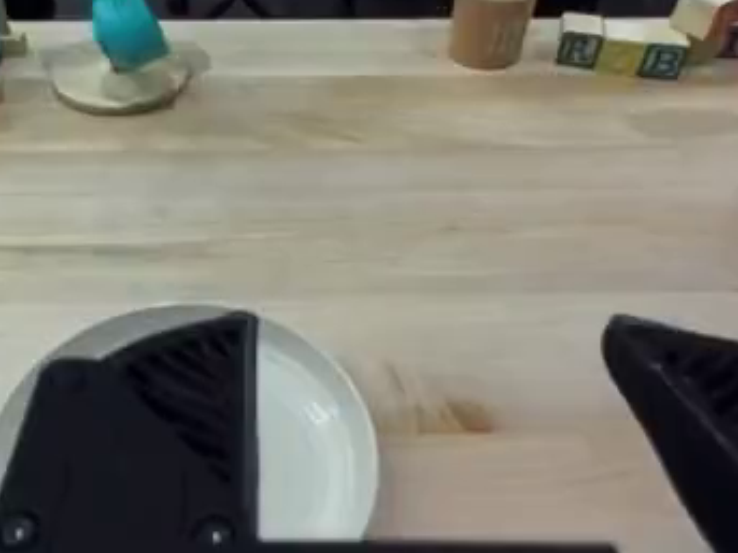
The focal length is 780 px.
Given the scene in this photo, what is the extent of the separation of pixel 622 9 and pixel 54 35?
6.944 ft

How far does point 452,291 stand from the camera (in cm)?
44.1

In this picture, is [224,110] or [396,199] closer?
[396,199]

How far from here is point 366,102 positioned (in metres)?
0.577

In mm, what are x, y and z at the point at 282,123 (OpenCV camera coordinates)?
(-61, -109, 552)

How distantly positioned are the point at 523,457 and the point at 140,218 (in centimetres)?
25.8

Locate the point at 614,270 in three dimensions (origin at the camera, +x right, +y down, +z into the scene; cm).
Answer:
(13.6, -0.4, 46.6)

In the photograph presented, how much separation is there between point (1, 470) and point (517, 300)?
277 millimetres

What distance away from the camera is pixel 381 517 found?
0.354 meters

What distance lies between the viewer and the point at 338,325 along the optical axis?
1.368ft

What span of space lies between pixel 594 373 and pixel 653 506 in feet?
0.231

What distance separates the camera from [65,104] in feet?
1.829

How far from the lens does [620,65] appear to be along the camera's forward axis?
0.637 meters

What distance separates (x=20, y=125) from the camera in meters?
0.535

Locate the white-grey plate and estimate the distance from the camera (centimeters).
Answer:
(317, 440), 37.2 centimeters

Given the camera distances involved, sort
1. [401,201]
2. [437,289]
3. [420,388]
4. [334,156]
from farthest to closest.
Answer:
[334,156] → [401,201] → [437,289] → [420,388]

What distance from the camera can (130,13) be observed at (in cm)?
52.5

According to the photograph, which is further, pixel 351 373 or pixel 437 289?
pixel 437 289
